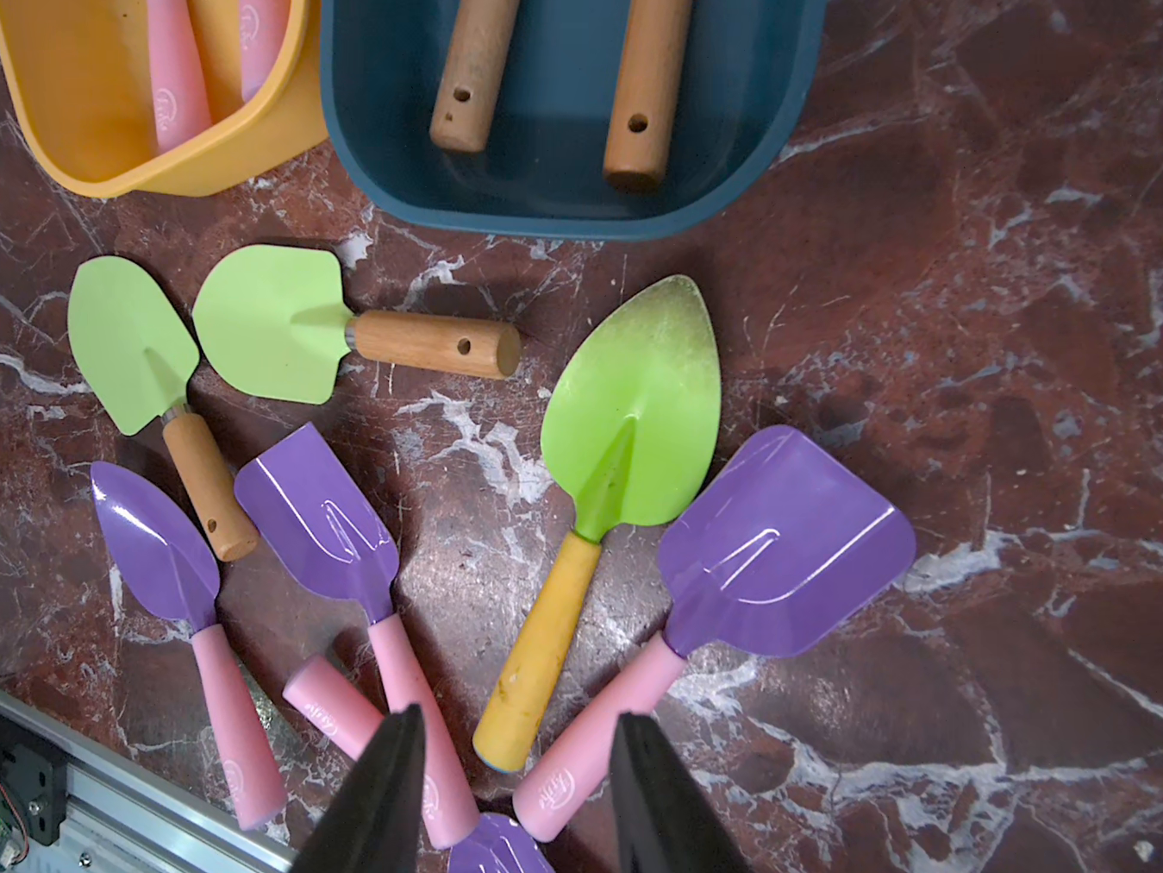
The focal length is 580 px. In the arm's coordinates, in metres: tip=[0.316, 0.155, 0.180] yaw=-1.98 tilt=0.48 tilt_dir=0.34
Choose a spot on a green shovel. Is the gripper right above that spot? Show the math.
Green shovel: at (628, 439)
Where the gripper would land: (649, 486)
Gap right in the image ≈ -0.009 m
Gap up in the image ≈ 0.019 m
Image right, in the arm's axes = (cos(yaw), sin(yaw)) = (cos(-1.98), sin(-1.98)) = (-0.398, -0.917)
Image up, in the arm's axes = (-sin(yaw), cos(yaw)) = (0.917, -0.398)
Move = gap right · image right + gap up · image up = -0.009 · (-0.398, -0.917) + 0.019 · (0.917, -0.398) = (0.021, 0.001) m
Target = tip + move = (0.316, 0.155) + (0.021, 0.001) = (0.337, 0.156) m
Length of the move = √(0.021² + 0.001²) = 0.021 m
Lined up (within 0.02 m)? 0.021 ≥ 0.02, so no
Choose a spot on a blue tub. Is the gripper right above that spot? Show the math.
Blue tub: at (530, 188)
Where the gripper would land: (649, 486)
Gap right in the image ≈ -0.054 m
Gap up in the image ≈ 0.120 m
Image right, in the arm's axes = (cos(yaw), sin(yaw)) = (cos(-1.98), sin(-1.98)) = (-0.398, -0.917)
Image up, in the arm's axes = (-sin(yaw), cos(yaw)) = (0.917, -0.398)
Move = gap right · image right + gap up · image up = -0.054 · (-0.398, -0.917) + 0.120 · (0.917, -0.398) = (0.132, 0.002) m
Target = tip + move = (0.316, 0.155) + (0.132, 0.002) = (0.448, 0.157) m
Length of the move = √(0.132² + 0.002²) = 0.132 m
Lined up (within 0.02 m)? 0.132 ≥ 0.02, so no
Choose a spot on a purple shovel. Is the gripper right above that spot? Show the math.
Purple shovel: at (157, 547)
Where the gripper would land: (649, 486)
Gap right in the image ≈ -0.288 m
Gap up in the image ≈ -0.060 m
Image right, in the arm's axes = (cos(yaw), sin(yaw)) = (cos(-1.98), sin(-1.98)) = (-0.398, -0.917)
Image up, in the arm's axes = (-sin(yaw), cos(yaw)) = (0.917, -0.398)
Move = gap right · image right + gap up · image up = -0.288 · (-0.398, -0.917) + (-0.060) · (0.917, -0.398) = (0.060, 0.288) m
Target = tip + move = (0.316, 0.155) + (0.060, 0.288) = (0.376, 0.443) m
Length of the move = √(0.060² + 0.288²) = 0.294 m
Lined up (within 0.02 m)? 0.294 ≥ 0.02, so no
